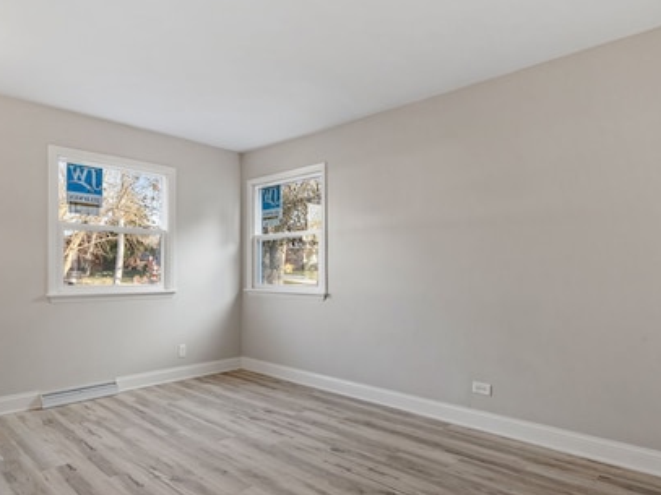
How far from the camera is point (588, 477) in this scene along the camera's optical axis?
2757 millimetres

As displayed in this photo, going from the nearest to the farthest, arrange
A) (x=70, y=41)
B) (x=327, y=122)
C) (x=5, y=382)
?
1. (x=70, y=41)
2. (x=5, y=382)
3. (x=327, y=122)

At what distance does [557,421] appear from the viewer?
321 centimetres

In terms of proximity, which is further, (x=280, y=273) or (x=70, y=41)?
(x=280, y=273)

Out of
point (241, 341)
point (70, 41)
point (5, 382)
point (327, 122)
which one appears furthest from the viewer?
point (241, 341)

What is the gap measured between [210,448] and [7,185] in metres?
2.73

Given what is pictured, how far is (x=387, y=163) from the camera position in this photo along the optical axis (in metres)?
4.24

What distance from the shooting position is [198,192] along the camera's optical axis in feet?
16.7

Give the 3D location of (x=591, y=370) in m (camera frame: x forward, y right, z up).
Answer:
(3.11, 1.68, -0.81)

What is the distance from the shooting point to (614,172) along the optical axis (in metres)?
3.10

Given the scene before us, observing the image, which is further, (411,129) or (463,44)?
(411,129)

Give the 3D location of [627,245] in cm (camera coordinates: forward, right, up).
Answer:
(304, 182, 0)

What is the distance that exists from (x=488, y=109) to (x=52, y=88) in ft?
11.2

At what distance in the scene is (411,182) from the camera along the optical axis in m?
4.07

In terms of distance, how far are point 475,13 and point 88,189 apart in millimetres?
3490

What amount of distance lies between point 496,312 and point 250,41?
101 inches

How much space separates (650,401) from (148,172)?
453 cm

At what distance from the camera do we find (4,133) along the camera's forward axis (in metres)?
3.62

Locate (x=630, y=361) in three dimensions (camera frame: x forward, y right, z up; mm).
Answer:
(2981, 1838, -713)

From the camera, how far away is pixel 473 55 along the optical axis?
3.28 meters

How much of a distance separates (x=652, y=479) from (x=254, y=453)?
2.37 meters

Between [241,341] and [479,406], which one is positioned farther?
[241,341]

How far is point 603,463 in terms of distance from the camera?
2.98 meters
